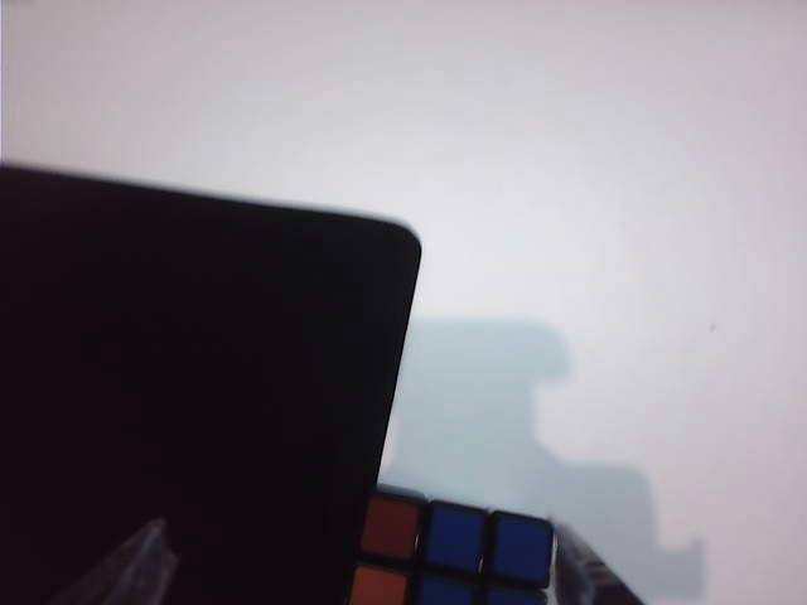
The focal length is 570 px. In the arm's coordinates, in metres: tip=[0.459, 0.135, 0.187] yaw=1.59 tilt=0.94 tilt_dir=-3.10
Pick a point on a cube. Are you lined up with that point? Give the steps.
Cube: pixel (453, 548)
Going straight down, the gripper lands at: (394, 530)
Gap right in the image ≈ 0.018 m
Gap up in the image ≈ -0.005 m
Image right, in the arm's axes = (cos(yaw), sin(yaw)) = (cos(1.59), sin(1.59)) = (-0.019, 1.000)
Image up, in the arm's axes = (-sin(yaw), cos(yaw)) = (-1.000, -0.019)
Move = gap right × image right + gap up × image up = 0.018 × (-0.019, 1.000) + (-0.005) × (-1.000, -0.019) = (0.005, 0.018) m
Goal = tip + move = (0.459, 0.135) + (0.005, 0.018) = (0.464, 0.153) m
Length of the move = √(0.005² + 0.018²) = 0.019 m
Lined up (within 0.02 m)? 0.019 < 0.02, so yes
